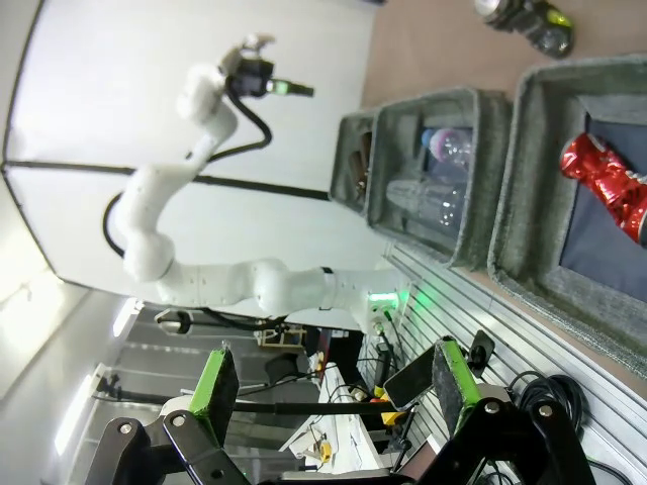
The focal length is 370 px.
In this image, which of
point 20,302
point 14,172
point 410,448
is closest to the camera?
point 410,448

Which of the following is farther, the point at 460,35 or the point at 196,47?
the point at 196,47

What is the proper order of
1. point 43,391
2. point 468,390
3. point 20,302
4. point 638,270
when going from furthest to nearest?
point 43,391 → point 20,302 → point 638,270 → point 468,390

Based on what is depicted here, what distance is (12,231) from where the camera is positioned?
1566mm

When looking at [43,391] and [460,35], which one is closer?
[460,35]

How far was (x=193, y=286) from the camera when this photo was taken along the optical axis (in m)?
0.845

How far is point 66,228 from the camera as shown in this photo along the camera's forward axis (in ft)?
4.570

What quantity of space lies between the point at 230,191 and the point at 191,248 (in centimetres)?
32.6

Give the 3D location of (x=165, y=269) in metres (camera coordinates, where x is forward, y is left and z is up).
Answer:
(0.804, 0.367, -0.044)

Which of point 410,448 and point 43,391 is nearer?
point 410,448

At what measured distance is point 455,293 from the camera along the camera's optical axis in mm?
747

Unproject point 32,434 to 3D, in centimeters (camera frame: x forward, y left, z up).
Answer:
(181.7, 210.1, -133.4)

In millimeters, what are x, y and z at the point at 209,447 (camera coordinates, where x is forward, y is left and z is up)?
(87, 31, -53)

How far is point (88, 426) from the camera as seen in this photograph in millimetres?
2537

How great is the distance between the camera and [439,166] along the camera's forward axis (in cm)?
60.6

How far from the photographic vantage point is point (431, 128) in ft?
2.058

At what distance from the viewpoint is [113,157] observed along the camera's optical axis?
123.5 cm

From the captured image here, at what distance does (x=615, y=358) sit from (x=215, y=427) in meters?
0.257

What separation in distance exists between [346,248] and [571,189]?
1251 mm

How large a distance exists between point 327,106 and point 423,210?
95.2 centimetres

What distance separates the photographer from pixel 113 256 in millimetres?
1545

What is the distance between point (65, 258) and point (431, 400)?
1.739 meters

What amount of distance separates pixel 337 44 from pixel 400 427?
132.2cm
